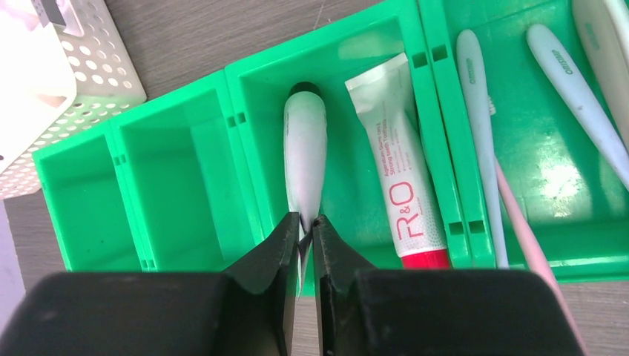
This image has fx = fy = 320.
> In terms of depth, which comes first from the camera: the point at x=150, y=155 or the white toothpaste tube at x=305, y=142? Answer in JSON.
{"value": "white toothpaste tube at x=305, y=142"}
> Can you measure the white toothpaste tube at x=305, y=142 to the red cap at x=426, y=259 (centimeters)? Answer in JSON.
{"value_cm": 9.8}
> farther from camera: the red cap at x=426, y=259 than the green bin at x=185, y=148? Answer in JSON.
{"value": false}
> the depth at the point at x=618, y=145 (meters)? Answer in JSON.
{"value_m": 0.169}
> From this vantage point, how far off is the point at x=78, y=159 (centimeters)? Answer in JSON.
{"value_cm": 30.7}
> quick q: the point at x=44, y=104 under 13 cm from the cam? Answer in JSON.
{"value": false}
